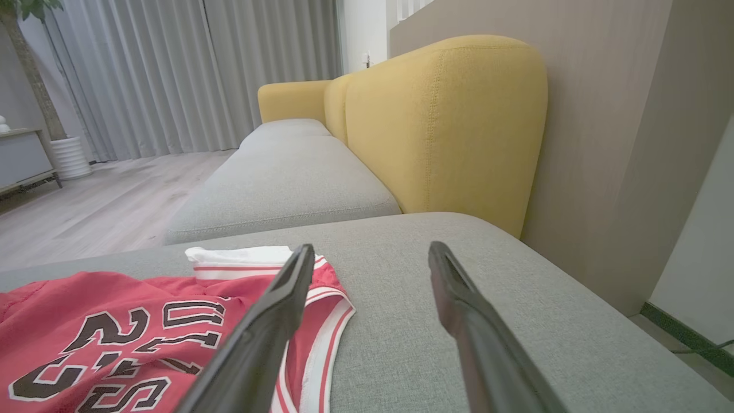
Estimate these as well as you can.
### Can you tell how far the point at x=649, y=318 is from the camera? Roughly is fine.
72 centimetres

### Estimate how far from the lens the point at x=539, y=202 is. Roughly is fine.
69 centimetres

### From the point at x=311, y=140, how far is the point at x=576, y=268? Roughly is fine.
120 centimetres

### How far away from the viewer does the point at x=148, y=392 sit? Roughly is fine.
19 centimetres

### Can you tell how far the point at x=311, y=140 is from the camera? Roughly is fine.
139 centimetres

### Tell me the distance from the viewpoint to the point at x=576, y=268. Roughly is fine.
63 centimetres

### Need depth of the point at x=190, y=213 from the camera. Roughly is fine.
66 centimetres

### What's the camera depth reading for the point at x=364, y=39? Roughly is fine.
213 centimetres

